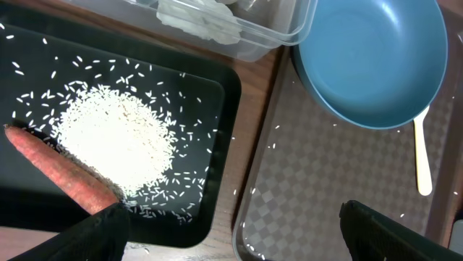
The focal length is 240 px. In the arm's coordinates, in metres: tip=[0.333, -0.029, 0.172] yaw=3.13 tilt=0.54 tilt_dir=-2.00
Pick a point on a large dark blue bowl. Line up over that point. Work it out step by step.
Large dark blue bowl: pixel (370, 55)
Going straight down, the gripper lands at: (195, 164)
Error right in the picture ~ 0.233 m
Error up in the picture ~ 0.147 m
Picture right, in the arm's axes = (cos(yaw), sin(yaw)) = (cos(3.13), sin(3.13)) = (-1.000, 0.012)
Picture up, in the arm's axes = (-sin(yaw), cos(yaw)) = (-0.012, -1.000)
Move = error right * picture right + error up * picture up = 0.233 * (-1.000, 0.012) + 0.147 * (-0.012, -1.000) = (-0.235, -0.144) m
New position = tip + move = (0.333, -0.029) + (-0.235, -0.144) = (0.098, -0.173) m
Length of the move = sqrt((-0.235)**2 + (-0.144)**2) = 0.276 m
Lined up already (within 0.02 m)? 0.276 >= 0.02, so no
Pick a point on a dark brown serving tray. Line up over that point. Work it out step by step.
Dark brown serving tray: pixel (335, 162)
Going straight down, the gripper lands at: (195, 164)
Error right in the picture ~ 0.181 m
Error up in the picture ~ 0.000 m
Picture right, in the arm's axes = (cos(yaw), sin(yaw)) = (cos(3.13), sin(3.13)) = (-1.000, 0.012)
Picture up, in the arm's axes = (-sin(yaw), cos(yaw)) = (-0.012, -1.000)
Move = error right * picture right + error up * picture up = 0.181 * (-1.000, 0.012) + 0.000 * (-0.012, -1.000) = (-0.181, 0.002) m
New position = tip + move = (0.333, -0.029) + (-0.181, 0.002) = (0.152, -0.027) m
Length of the move = sqrt((-0.181)**2 + 0.002**2) = 0.181 m
Lined up already (within 0.02 m)? 0.181 >= 0.02, so no
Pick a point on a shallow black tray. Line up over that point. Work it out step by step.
Shallow black tray: pixel (37, 207)
Going straight down, the gripper lands at: (195, 164)
Error right in the picture ~ -0.157 m
Error up in the picture ~ -0.042 m
Picture right, in the arm's axes = (cos(yaw), sin(yaw)) = (cos(3.13), sin(3.13)) = (-1.000, 0.012)
Picture up, in the arm's axes = (-sin(yaw), cos(yaw)) = (-0.012, -1.000)
Move = error right * picture right + error up * picture up = -0.157 * (-1.000, 0.012) + (-0.042) * (-0.012, -1.000) = (0.158, 0.040) m
New position = tip + move = (0.333, -0.029) + (0.158, 0.040) = (0.491, 0.011) m
Length of the move = sqrt(0.158**2 + 0.040**2) = 0.163 m
Lined up already (within 0.02 m)? 0.163 >= 0.02, so no
